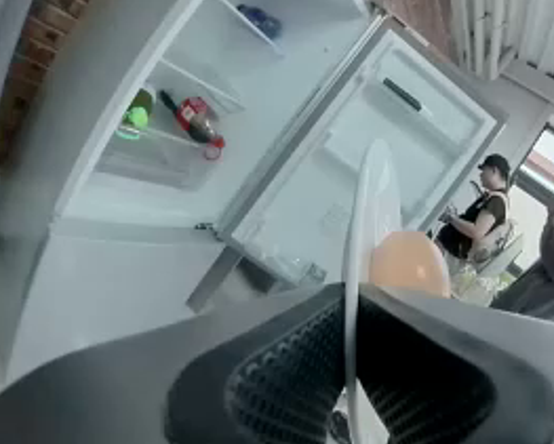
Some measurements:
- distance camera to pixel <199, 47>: 0.982 metres
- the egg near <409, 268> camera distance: 0.143 metres
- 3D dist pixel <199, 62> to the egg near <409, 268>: 1.099 metres
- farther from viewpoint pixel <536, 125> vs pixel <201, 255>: pixel <536, 125>
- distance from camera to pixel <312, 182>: 0.878 metres
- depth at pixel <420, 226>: 0.869 metres
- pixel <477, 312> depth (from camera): 0.081 metres
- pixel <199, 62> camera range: 1.021 metres
